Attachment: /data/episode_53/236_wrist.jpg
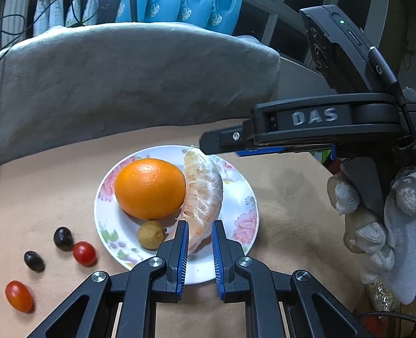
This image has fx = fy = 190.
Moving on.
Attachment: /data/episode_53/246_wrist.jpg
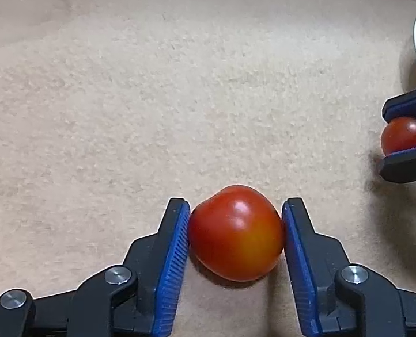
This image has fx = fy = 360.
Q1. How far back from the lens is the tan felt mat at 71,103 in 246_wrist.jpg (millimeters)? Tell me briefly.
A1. About 155 mm from the camera.

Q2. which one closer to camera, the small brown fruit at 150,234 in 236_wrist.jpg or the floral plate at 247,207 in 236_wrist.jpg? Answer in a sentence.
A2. The small brown fruit is closest.

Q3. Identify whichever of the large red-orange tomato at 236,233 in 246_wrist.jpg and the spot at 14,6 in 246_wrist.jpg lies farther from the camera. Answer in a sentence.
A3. It's the spot at 14,6 in 246_wrist.jpg.

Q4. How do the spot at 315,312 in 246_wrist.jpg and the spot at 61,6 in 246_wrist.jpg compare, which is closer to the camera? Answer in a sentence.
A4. That would be the spot at 315,312 in 246_wrist.jpg.

